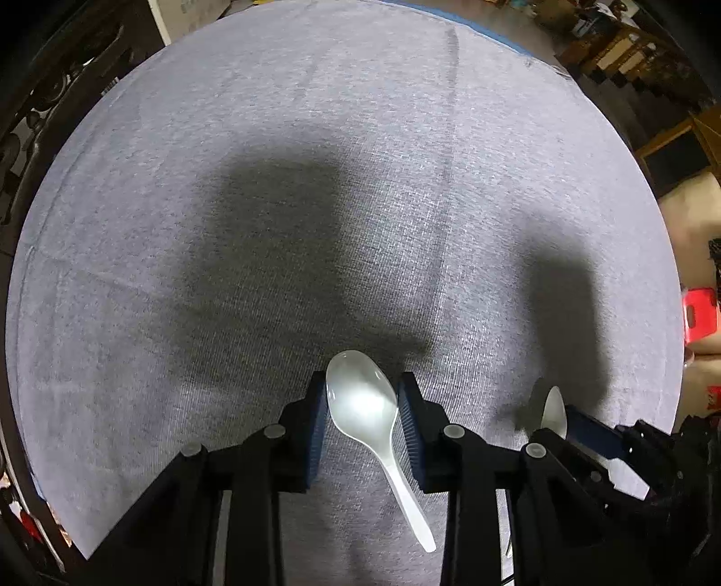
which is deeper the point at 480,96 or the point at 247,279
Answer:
It would be the point at 480,96.
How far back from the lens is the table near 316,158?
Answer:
Estimated at 13.2 cm.
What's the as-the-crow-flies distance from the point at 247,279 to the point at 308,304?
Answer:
Somewhere around 3.2 cm.
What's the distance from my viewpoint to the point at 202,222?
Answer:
12.1 cm from the camera.
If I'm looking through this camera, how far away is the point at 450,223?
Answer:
Roughly 13.6 cm from the viewpoint.
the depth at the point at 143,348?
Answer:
Maybe 11.0 cm.
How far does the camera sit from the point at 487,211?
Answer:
Somewhere near 14.1 cm.
